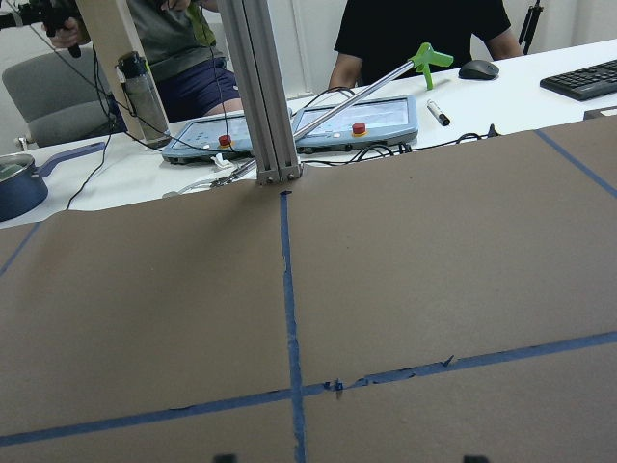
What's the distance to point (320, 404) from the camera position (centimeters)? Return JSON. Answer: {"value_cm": 36.4}
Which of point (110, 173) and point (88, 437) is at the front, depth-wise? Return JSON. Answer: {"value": "point (88, 437)"}
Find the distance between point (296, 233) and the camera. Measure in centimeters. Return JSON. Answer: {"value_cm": 57.2}
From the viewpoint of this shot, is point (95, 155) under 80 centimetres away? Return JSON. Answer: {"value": false}
